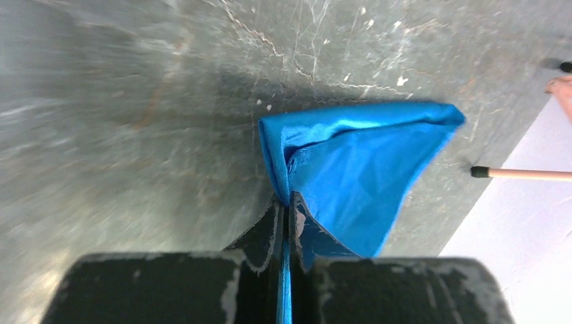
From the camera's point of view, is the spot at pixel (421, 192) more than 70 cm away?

No

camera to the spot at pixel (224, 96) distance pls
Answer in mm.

That's 129 mm.

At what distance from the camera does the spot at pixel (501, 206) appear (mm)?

It's about 671 mm away.

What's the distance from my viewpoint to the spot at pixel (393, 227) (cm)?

The camera is 37.0 cm from the spot at pixel (393, 227).

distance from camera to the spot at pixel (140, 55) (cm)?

Roughly 10.0 cm from the viewpoint.

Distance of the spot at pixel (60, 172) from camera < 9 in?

Yes

